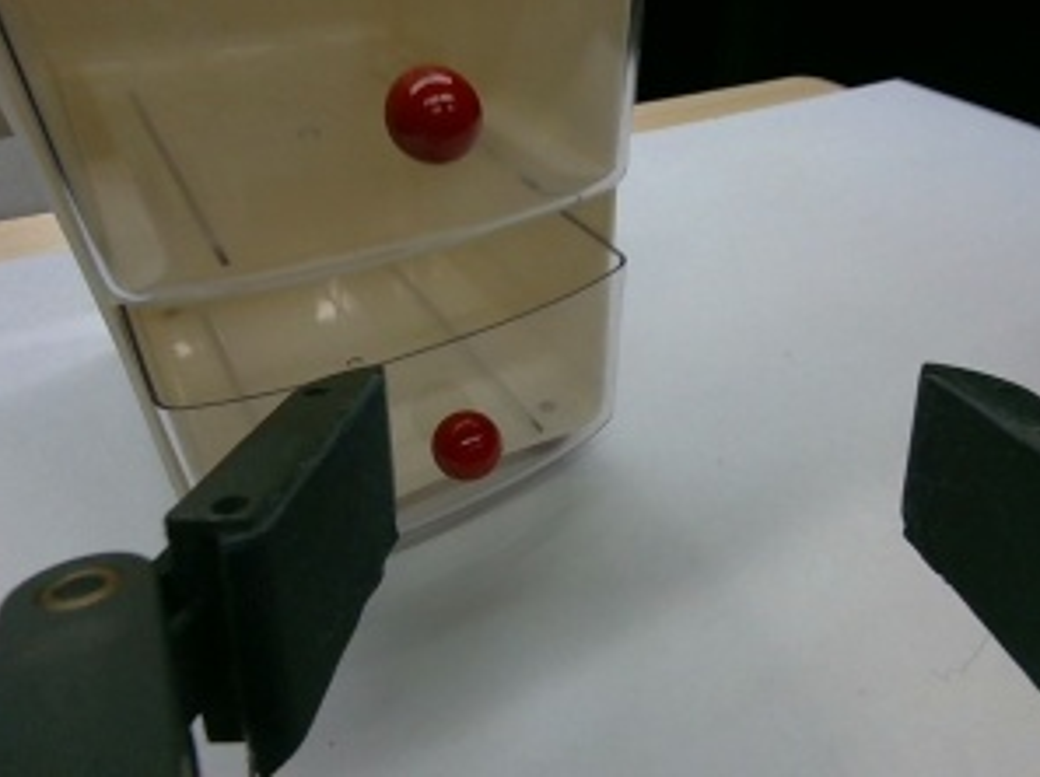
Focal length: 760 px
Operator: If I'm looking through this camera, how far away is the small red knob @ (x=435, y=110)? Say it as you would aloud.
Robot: Five inches.
